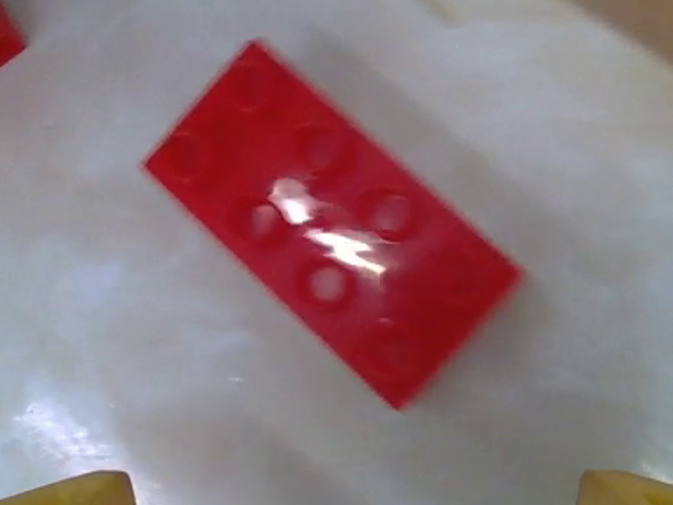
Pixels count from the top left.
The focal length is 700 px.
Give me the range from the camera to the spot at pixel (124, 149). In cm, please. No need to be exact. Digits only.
15

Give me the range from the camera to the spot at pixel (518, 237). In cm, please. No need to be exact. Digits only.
13

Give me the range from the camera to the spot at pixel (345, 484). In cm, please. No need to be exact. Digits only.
13

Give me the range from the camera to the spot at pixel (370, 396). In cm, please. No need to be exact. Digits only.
13

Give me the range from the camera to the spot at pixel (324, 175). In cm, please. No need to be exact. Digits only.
12

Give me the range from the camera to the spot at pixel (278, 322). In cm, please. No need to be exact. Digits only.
14

